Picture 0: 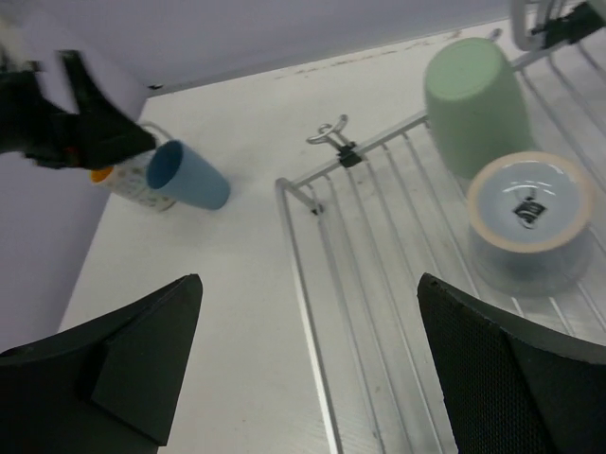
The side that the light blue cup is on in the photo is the left.
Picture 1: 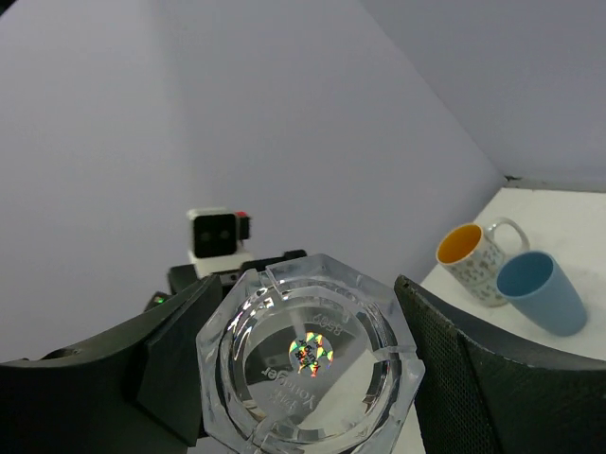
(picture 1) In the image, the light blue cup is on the right.
